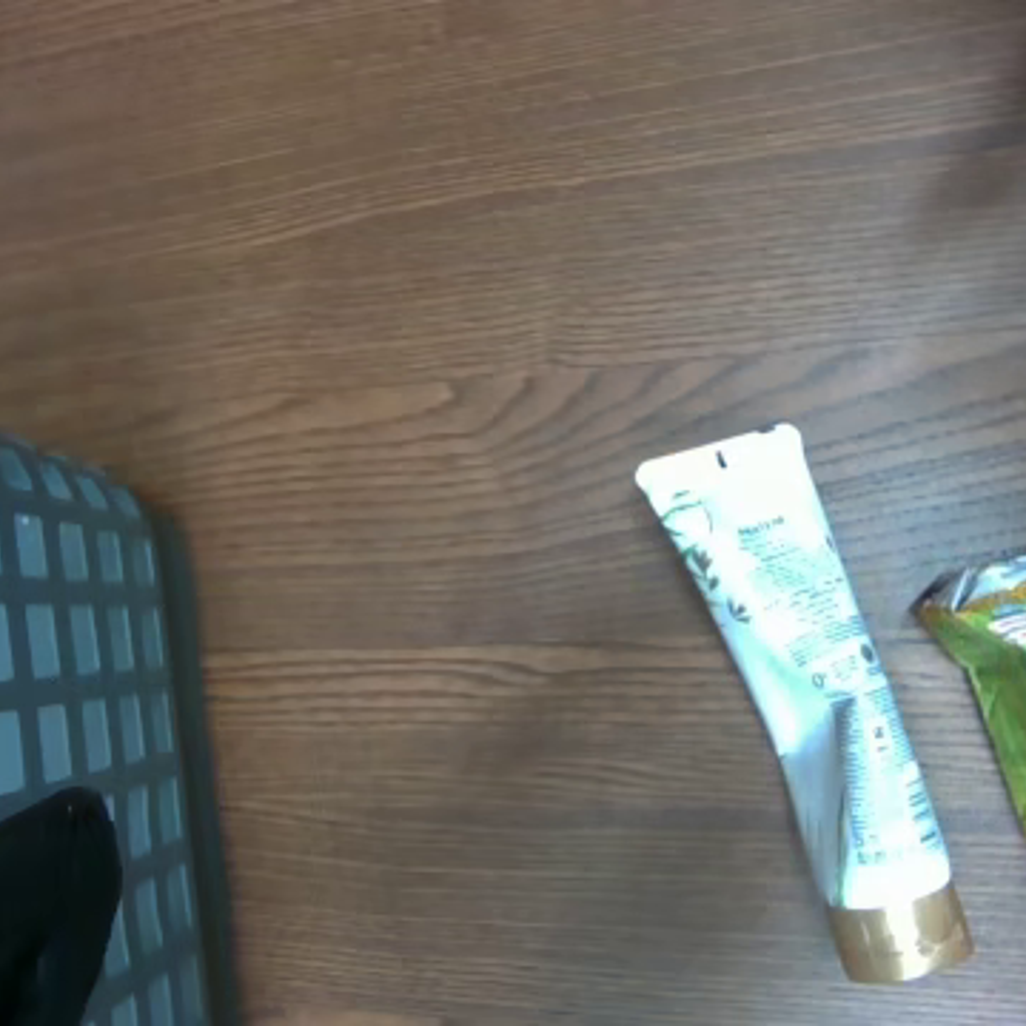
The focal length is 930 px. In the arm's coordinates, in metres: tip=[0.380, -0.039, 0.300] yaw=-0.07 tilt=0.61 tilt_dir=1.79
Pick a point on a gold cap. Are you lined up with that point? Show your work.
Gold cap: pixel (904, 941)
Going straight down, the gripper lands at: (725, 686)
Offset right in the image ~ 0.065 m
Offset up in the image ~ -0.086 m
Image right, in the arm's axes = (cos(yaw), sin(yaw)) = (cos(-0.07), sin(-0.07)) = (0.998, -0.070)
Image up, in the arm's axes = (-sin(yaw), cos(yaw)) = (0.070, 0.998)
Move = offset right * image right + offset up * image up = 0.065 * (0.998, -0.070) + (-0.086) * (0.070, 0.998) = (0.059, -0.090) m
Target = tip + move = (0.380, -0.039) + (0.059, -0.090) = (0.439, -0.129) m
Distance to move = sqrt(0.059**2 + (-0.090)**2) = 0.108 m
Lined up (within 0.02 m)? 0.108 >= 0.02, so no
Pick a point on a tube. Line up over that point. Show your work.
Tube: pixel (733, 494)
Going straight down, the gripper lands at: (725, 686)
Offset right in the image ~ 0.006 m
Offset up in the image ~ 0.079 m
Image right, in the arm's axes = (cos(yaw), sin(yaw)) = (cos(-0.07), sin(-0.07)) = (0.998, -0.070)
Image up, in the arm's axes = (-sin(yaw), cos(yaw)) = (0.070, 0.998)
Move = offset right * image right + offset up * image up = 0.006 * (0.998, -0.070) + 0.079 * (0.070, 0.998) = (0.012, 0.078) m
Target = tip + move = (0.380, -0.039) + (0.012, 0.078) = (0.392, 0.039) m
Distance to move = sqrt(0.012**2 + 0.078**2) = 0.079 m
Lined up before moving (within 0.02 m)? 0.079 >= 0.02, so no
